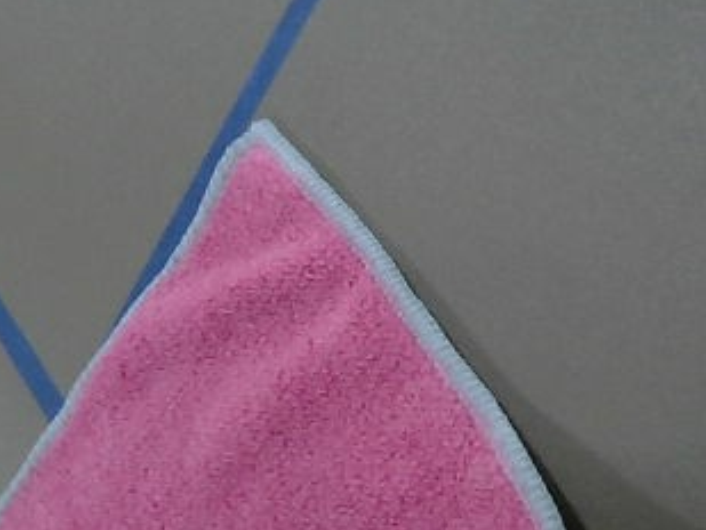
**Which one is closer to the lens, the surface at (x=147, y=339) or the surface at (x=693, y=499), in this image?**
the surface at (x=693, y=499)

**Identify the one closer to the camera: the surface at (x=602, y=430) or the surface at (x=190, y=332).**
the surface at (x=602, y=430)

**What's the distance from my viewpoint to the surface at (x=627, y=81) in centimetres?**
24.0 cm

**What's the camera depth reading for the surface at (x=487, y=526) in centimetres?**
24.3 cm

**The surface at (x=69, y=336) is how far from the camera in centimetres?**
37.8 cm

